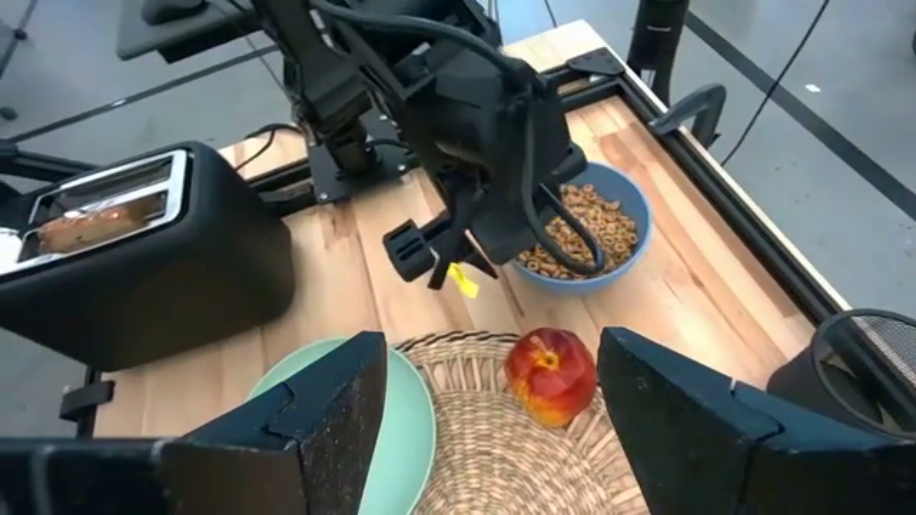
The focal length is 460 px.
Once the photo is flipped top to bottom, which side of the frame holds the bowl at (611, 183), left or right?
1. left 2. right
2. right
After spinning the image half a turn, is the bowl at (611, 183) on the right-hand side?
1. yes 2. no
2. no
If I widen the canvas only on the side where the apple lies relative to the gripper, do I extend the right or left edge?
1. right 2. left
1. right
